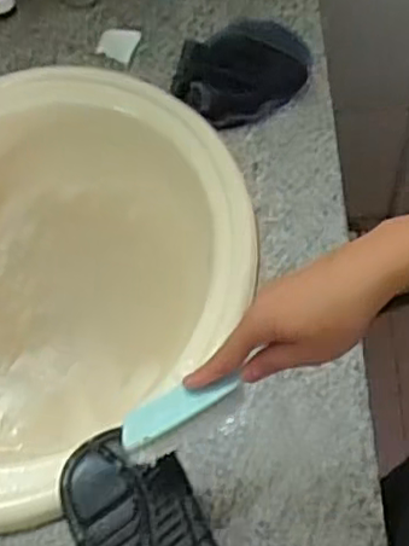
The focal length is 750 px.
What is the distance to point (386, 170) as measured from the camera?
1362 millimetres

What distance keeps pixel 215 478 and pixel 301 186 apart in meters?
0.323

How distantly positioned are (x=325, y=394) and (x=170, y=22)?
0.520 metres

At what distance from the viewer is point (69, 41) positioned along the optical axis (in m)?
0.909

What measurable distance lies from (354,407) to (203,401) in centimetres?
17.9

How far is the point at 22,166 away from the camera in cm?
88.1

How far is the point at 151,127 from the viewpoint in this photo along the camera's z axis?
2.762ft

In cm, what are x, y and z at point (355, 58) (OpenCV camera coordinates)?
(24.7, -34.8, 122.7)

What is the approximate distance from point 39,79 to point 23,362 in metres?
0.331

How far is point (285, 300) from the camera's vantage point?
47.5cm

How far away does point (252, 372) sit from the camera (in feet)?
1.644

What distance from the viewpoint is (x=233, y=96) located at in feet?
2.712

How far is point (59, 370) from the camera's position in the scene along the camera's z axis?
30.36 inches

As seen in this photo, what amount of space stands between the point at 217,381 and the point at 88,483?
14.3 cm

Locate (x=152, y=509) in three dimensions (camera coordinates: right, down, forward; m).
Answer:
(-0.039, 0.178, 0.559)

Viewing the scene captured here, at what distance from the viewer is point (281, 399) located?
64.9 cm

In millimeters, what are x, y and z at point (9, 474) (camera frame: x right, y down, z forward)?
(-163, 169, 627)
